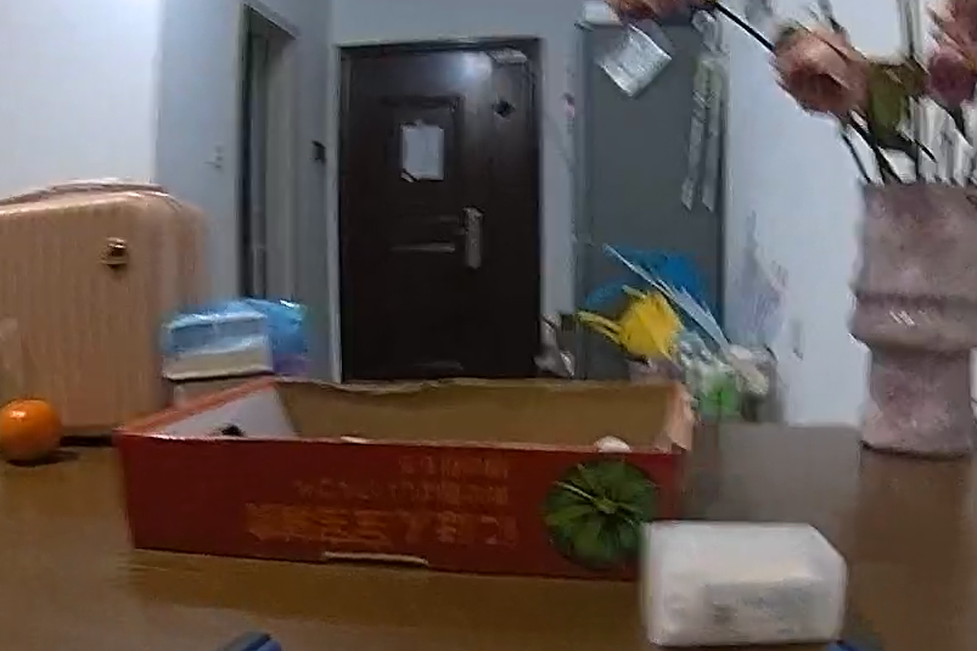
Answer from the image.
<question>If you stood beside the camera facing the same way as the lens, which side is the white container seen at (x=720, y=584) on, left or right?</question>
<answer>Right.</answer>
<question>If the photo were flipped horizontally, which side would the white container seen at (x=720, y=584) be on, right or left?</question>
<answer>Left.</answer>
